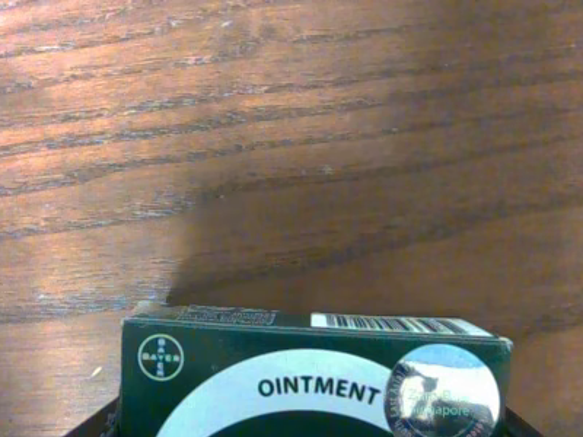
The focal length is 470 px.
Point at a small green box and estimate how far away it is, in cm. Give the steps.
Position in the image: (306, 420)
Opposite edges: (120, 412), (500, 425)
Apparent size = sqrt((500 - 120)^2 + (425 - 412)^2) = 380 px
True size ≈ 6.0 cm
Distance = focal length * true size / apparent size = 470 * 6.0 / 380 = 7.4 cm
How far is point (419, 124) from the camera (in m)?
0.101
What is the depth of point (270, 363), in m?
0.074
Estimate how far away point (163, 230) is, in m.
0.103
